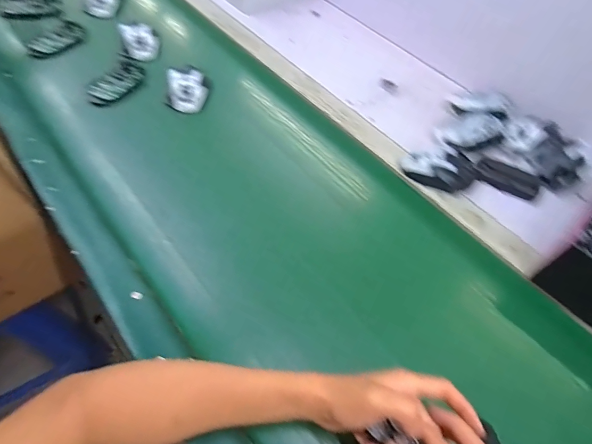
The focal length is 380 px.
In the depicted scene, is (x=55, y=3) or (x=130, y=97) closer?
(x=130, y=97)

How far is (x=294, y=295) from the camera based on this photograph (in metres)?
0.632

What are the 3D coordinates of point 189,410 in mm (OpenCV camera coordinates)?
(-97, 171, 348)

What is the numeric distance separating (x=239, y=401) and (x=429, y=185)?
1.386ft

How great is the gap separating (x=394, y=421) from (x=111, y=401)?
24.7cm

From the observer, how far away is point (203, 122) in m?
0.653

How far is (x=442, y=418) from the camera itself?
345 mm

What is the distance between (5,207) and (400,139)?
60.1 cm

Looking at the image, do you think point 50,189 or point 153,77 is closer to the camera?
point 50,189

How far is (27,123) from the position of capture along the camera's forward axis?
0.601 m

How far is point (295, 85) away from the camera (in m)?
0.724

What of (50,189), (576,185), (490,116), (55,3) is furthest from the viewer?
(55,3)

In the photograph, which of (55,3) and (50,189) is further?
(55,3)

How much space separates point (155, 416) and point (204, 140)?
1.396ft

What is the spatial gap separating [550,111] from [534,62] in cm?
12.0

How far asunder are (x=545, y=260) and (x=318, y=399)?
36.5cm

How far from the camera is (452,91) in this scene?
715 millimetres

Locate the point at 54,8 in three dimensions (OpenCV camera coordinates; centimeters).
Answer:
(-51.2, -45.2, 81.2)

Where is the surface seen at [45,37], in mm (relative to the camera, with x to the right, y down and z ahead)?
(-481, -355, 735)

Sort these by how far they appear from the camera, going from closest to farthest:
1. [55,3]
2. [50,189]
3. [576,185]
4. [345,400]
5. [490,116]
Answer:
[345,400], [50,189], [576,185], [490,116], [55,3]

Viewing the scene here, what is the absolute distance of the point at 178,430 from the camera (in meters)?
0.345

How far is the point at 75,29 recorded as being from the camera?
77.3 cm

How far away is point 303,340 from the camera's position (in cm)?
62.1
